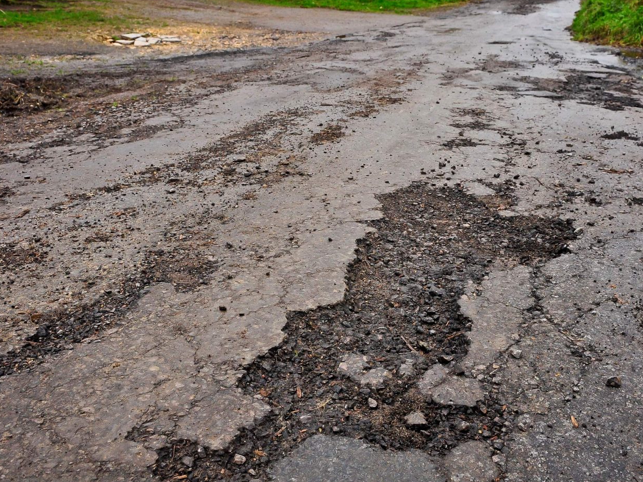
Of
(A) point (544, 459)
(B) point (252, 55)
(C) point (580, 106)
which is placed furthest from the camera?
(B) point (252, 55)

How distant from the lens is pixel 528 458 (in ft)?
6.37

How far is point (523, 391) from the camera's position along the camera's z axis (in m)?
2.24

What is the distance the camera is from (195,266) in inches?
126

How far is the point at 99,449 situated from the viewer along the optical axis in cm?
204

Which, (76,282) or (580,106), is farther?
(580,106)

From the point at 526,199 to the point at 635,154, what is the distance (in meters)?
1.63

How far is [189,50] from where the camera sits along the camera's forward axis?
31.6 feet

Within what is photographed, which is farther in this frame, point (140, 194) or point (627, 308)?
point (140, 194)

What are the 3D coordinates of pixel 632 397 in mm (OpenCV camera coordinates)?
(1288, 649, 2171)

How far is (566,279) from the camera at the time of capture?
2.97 m

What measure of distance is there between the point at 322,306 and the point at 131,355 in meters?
0.91

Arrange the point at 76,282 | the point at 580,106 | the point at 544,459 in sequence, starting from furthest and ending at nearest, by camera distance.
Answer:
the point at 580,106 → the point at 76,282 → the point at 544,459

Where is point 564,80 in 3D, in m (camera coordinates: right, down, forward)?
(3.46, -2.28, 7.58)

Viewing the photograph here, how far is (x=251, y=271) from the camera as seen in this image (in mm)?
3109

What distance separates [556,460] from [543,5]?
1897cm

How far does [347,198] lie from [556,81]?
16.8 ft

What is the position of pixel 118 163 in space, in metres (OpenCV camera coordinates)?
(-1.66, -0.64, 4.68)

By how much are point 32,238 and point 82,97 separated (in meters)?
3.77

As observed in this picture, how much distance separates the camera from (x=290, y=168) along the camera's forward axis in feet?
14.9

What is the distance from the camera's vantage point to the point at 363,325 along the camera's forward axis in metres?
2.69

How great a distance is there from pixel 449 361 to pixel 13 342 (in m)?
1.98

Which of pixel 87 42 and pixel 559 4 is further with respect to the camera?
pixel 559 4
